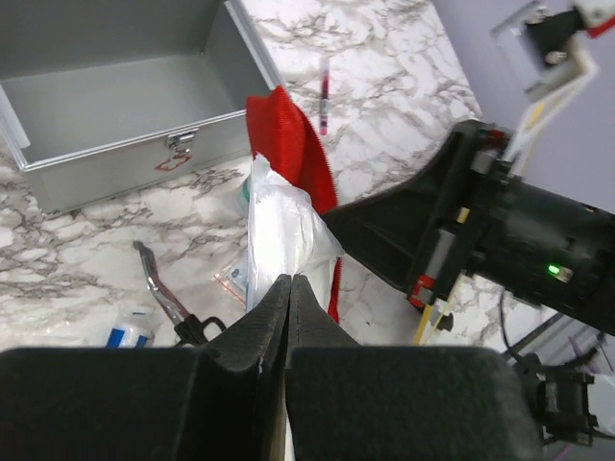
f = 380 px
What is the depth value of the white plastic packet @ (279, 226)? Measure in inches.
6.3 inches

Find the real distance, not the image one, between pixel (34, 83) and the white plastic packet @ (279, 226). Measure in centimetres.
40.0 centimetres

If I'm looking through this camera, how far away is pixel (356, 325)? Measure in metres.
0.502 metres

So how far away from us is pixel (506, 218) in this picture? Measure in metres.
0.186 metres

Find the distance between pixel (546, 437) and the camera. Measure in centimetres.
56.5 centimetres

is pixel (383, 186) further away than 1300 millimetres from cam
No

